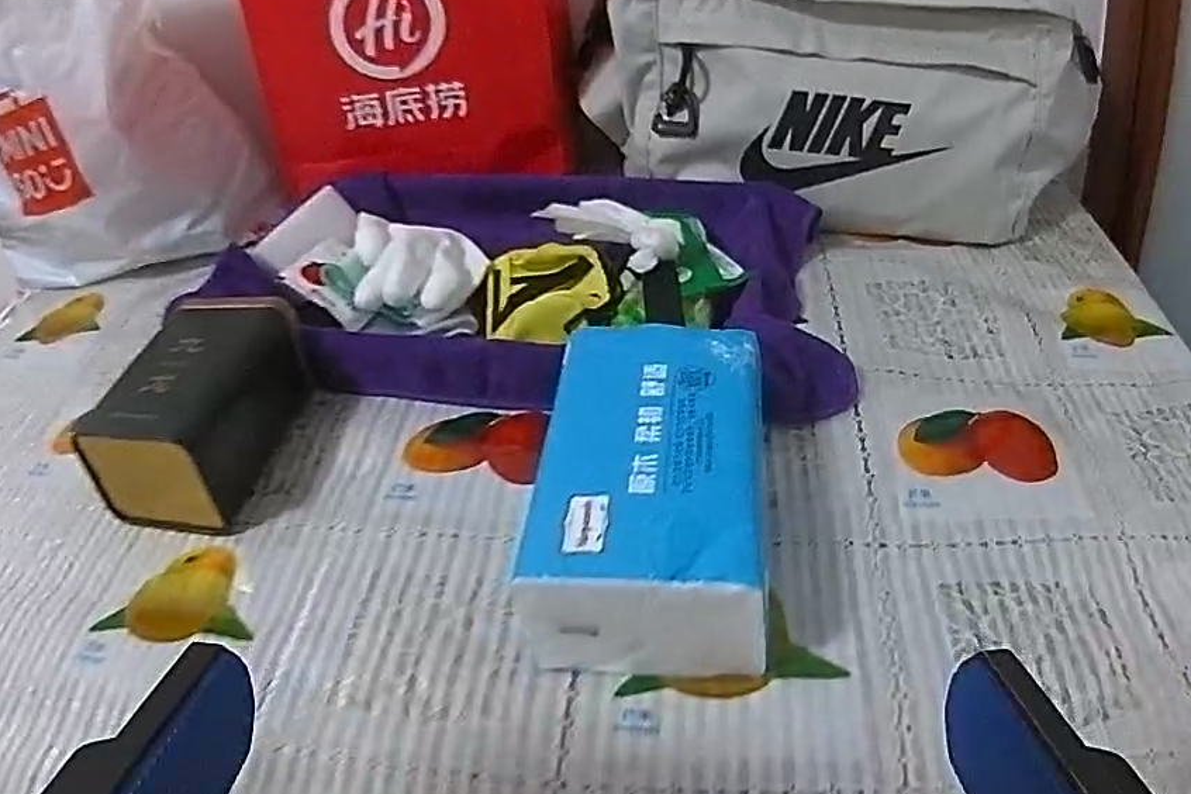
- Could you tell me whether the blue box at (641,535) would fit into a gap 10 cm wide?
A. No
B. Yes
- B.
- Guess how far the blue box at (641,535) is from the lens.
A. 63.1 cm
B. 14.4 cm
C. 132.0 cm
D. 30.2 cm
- D.
